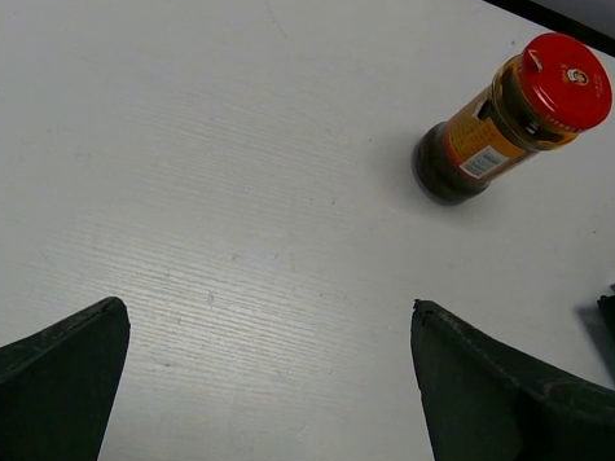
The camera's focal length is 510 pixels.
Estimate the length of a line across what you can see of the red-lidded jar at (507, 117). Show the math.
True size ~ 14.3 cm
Edges: (417, 174), (598, 61)
Size in the image = sqrt((598 - 417)**2 + (174 - 61)**2) = 213 px
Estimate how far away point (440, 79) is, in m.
0.46
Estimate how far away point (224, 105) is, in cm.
38.4
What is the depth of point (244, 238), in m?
0.36
